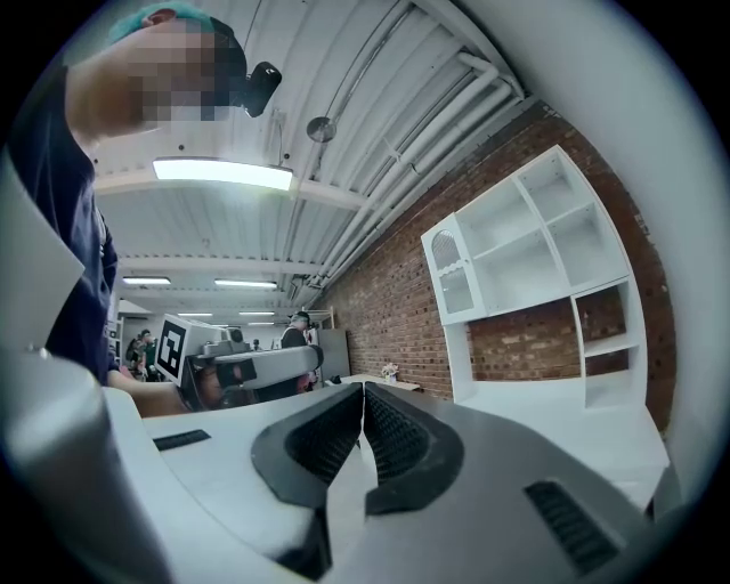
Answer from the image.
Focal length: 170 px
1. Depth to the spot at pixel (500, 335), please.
Somewhere near 95.6 centimeters.
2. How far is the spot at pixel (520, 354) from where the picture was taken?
It's roughly 82.5 centimeters from the lens.
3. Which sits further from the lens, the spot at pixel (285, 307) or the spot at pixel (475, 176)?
The spot at pixel (285, 307), it's more distant.
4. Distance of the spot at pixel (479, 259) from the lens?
Its depth is about 85.1 centimeters.
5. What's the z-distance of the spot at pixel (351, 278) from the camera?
It's roughly 287.7 centimeters from the lens.
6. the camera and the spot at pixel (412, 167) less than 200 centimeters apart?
yes
